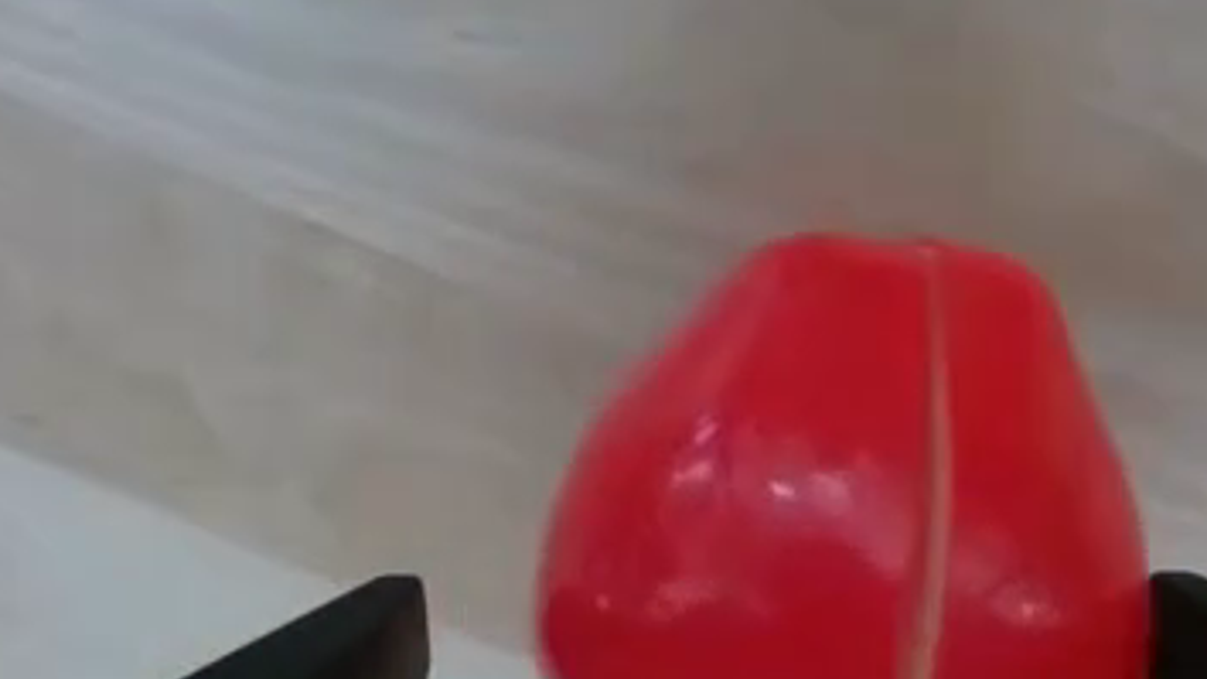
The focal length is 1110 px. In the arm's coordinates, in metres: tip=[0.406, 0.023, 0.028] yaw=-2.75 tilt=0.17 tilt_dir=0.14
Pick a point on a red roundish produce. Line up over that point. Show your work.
Red roundish produce: at (840, 585)
Going straight down, the gripper lands at: (795, 633)
Offset right in the image ≈ 0.004 m
Offset up in the image ≈ 0.012 m
Image right, in the arm's axes = (cos(yaw), sin(yaw)) = (cos(-2.75), sin(-2.75)) = (-0.924, -0.382)
Image up, in the arm's axes = (-sin(yaw), cos(yaw)) = (0.382, -0.924)
Move = offset right × image right + offset up × image up = 0.004 × (-0.924, -0.382) + 0.012 × (0.382, -0.924) = (0.001, -0.013) m
Goal = tip + move = (0.406, 0.023) + (0.001, -0.013) = (0.407, 0.010) m
Length of the move = √(0.001² + (-0.013)²) = 0.013 m
Lined up before moving (within 0.02 m)? 0.013 < 0.02, so yes
